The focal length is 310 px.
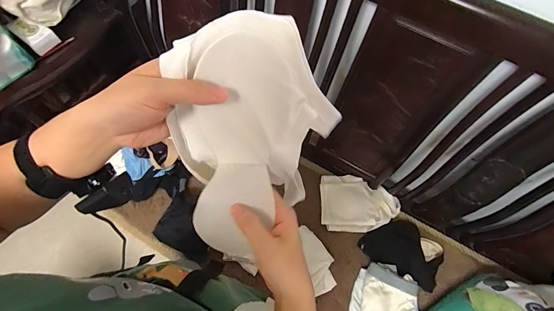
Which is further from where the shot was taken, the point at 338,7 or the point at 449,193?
the point at 449,193

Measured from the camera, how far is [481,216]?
0.86 meters

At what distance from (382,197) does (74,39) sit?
1138 mm

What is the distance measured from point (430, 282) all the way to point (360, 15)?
2.609 feet

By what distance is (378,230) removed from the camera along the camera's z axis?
99.5 centimetres

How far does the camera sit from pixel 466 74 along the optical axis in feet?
1.93

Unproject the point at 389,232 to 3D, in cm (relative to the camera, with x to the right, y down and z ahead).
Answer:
(35.5, 24.3, 98.4)

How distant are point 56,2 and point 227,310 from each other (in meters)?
1.06

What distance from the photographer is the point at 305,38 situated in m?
0.74

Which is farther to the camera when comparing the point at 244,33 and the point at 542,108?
the point at 542,108

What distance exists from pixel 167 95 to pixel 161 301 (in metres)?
0.26

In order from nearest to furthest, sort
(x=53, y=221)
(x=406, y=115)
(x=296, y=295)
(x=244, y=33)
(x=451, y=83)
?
(x=244, y=33) < (x=296, y=295) < (x=451, y=83) < (x=406, y=115) < (x=53, y=221)

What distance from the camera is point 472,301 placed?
2.753ft

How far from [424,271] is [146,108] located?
3.196ft

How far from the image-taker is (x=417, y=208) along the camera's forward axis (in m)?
1.02

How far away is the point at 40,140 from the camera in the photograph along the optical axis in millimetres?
279

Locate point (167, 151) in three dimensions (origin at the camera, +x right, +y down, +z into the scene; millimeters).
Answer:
(-350, -15, 985)

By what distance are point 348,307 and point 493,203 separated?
1.589 feet

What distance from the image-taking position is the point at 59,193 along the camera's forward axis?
30.7 cm

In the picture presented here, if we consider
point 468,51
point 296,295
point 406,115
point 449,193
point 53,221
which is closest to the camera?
point 296,295

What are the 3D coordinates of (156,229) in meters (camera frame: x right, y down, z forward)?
(-0.364, 0.222, 0.937)

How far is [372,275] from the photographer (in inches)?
35.58

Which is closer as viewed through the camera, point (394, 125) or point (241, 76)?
point (241, 76)
